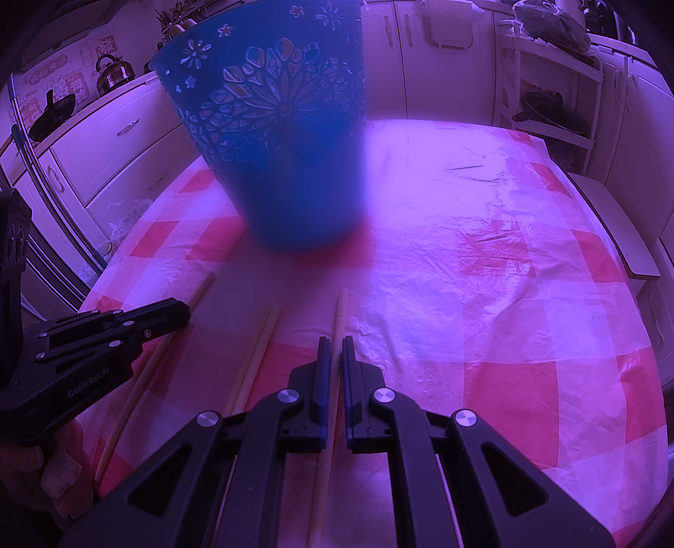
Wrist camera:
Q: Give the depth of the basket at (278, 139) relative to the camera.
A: Approx. 11.2 centimetres
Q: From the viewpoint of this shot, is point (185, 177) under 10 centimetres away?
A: No
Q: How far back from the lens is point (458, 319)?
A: Approx. 12.7 centimetres
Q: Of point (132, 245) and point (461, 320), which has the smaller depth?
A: Point (461, 320)
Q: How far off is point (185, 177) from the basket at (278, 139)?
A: Approx. 29.4 centimetres
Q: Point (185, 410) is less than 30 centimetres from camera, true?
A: Yes
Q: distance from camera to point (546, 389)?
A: Approx. 8.8 centimetres
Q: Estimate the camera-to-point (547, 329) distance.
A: Approx. 10.7 centimetres
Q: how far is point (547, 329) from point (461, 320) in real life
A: Approx. 5.5 centimetres
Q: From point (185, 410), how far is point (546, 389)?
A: Approx. 19.5 centimetres
